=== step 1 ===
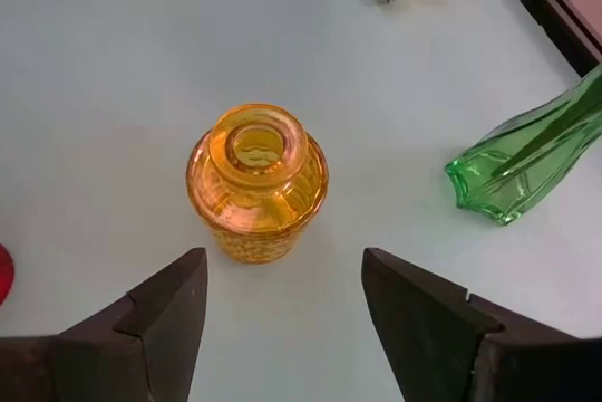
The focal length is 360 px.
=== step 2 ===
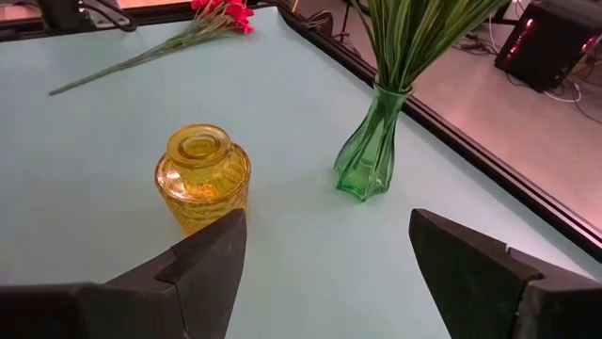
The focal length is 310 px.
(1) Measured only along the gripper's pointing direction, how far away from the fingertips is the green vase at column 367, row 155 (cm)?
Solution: 18.9 centimeters
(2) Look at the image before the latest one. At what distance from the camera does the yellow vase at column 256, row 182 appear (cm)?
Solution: 15.6 centimeters
